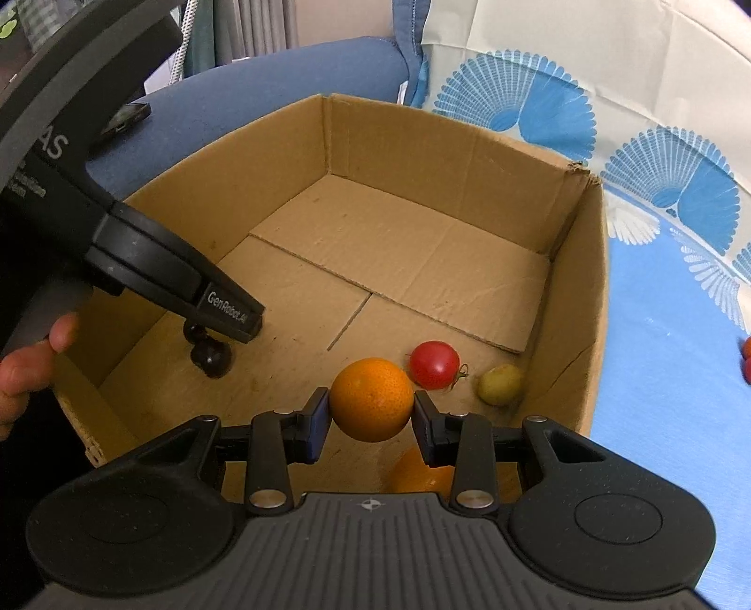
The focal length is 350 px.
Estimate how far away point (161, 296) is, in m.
0.093
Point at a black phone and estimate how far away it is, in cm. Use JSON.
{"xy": [134, 113], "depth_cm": 20.7}
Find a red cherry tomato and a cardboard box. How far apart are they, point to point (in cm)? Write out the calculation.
Red cherry tomato: pixel (434, 361), depth ≈ 21.1 cm
Cardboard box: pixel (381, 229), depth ≈ 31.9 cm
Offset in the image plane ≈ 11.0 cm
Depth offset = 31.9 − 21.1 = 10.8 cm
Distance = √(offset in the image plane² + depth offset²) = √(11.0² + 10.8²) = 15.4 cm
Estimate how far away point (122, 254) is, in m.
0.079
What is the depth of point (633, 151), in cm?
37.4
